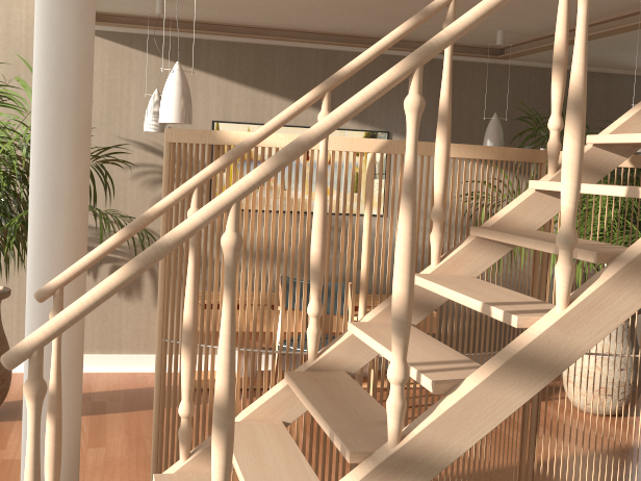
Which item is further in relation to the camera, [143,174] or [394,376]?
[143,174]

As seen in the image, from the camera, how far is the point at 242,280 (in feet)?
10.9

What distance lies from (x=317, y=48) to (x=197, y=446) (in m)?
3.93

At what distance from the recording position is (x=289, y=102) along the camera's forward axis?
6.66m

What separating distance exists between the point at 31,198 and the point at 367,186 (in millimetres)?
1162

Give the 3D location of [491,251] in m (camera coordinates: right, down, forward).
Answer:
(0.60, 0.04, 3.23)

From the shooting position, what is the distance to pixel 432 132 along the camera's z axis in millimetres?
6925

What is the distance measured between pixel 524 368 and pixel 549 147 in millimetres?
1221

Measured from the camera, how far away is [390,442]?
2.24 meters

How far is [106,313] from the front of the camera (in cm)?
652

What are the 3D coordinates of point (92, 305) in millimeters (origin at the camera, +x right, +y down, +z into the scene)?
(-503, 143, 2041)

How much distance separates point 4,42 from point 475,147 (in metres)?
4.03

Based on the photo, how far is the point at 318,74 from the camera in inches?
264

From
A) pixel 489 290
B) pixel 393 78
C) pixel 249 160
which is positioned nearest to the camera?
pixel 393 78

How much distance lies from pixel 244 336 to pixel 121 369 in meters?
1.01

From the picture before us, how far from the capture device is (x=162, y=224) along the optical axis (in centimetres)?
339

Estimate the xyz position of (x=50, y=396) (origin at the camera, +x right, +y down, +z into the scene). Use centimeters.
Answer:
(-86, 49, 295)

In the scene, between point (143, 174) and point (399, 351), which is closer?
point (399, 351)

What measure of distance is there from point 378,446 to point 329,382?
658 millimetres

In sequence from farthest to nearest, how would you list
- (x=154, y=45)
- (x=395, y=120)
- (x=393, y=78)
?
(x=395, y=120), (x=154, y=45), (x=393, y=78)

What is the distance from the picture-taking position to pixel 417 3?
206 inches

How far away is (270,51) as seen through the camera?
6599 mm

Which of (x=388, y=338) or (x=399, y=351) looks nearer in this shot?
(x=399, y=351)
